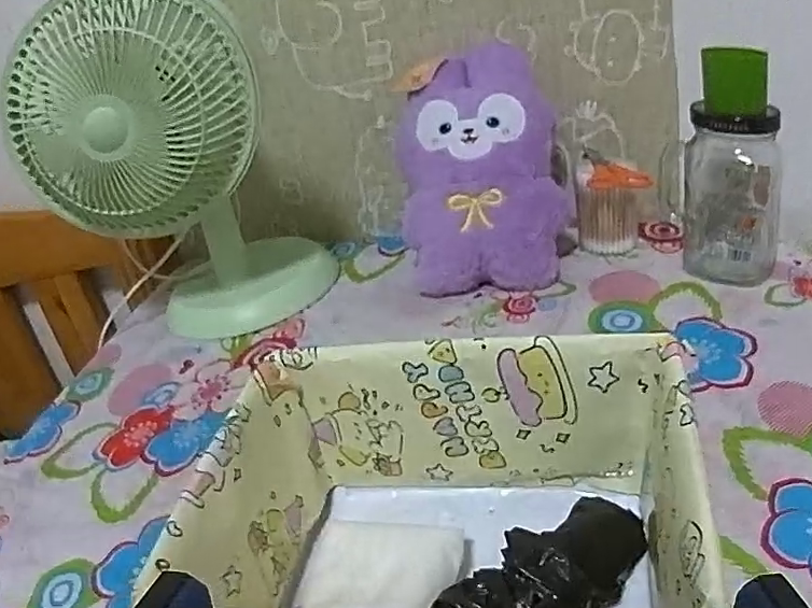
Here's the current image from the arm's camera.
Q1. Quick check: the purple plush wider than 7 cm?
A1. yes

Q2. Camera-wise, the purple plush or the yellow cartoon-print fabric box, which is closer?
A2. yellow cartoon-print fabric box

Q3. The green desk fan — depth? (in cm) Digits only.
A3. 37.3

